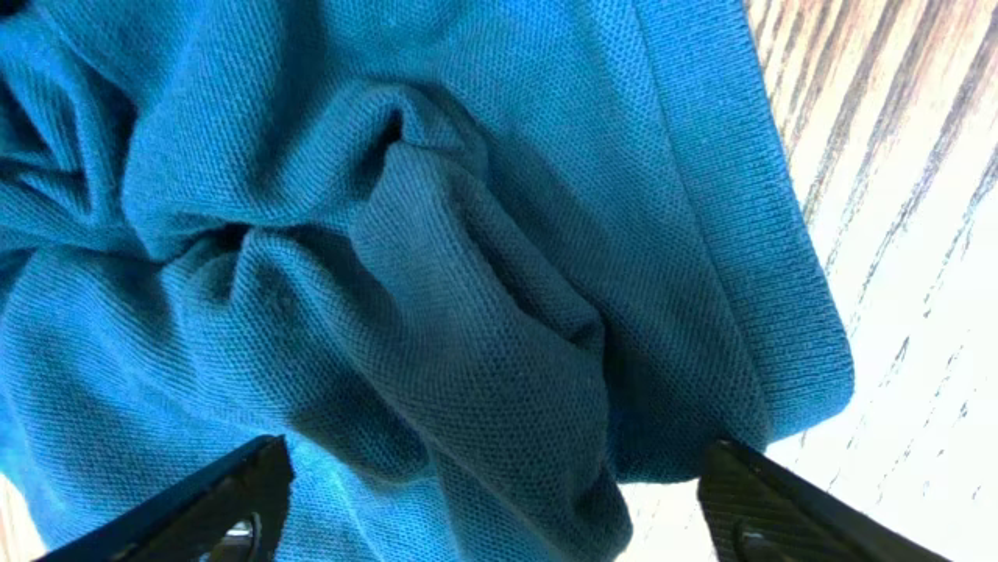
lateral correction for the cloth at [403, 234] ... left
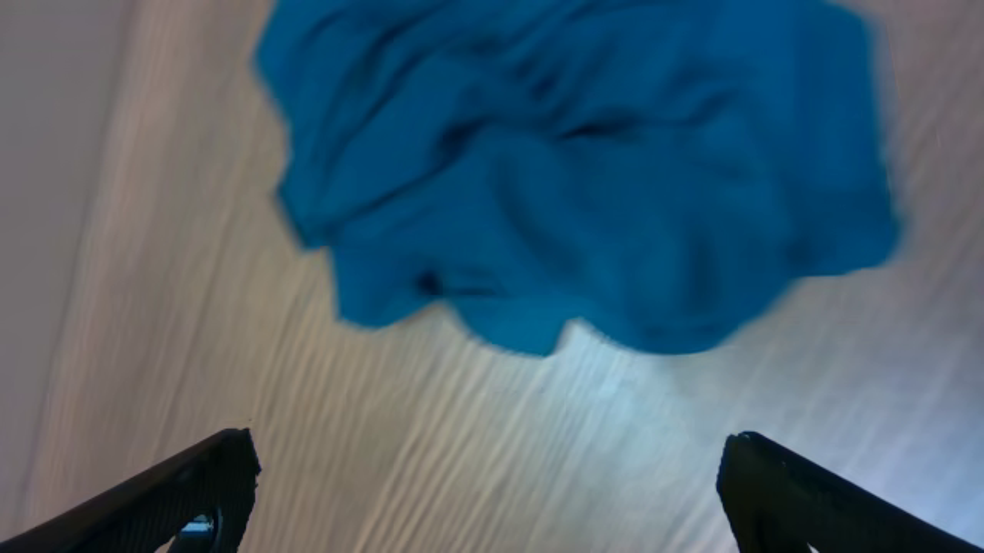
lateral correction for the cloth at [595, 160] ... right
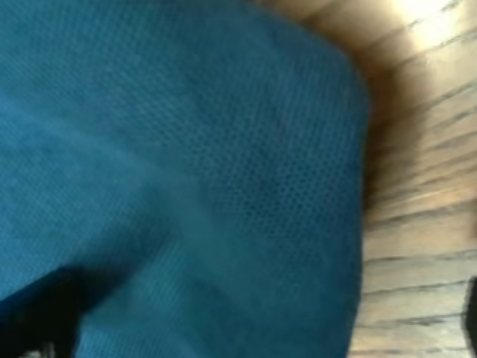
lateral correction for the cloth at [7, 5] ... left
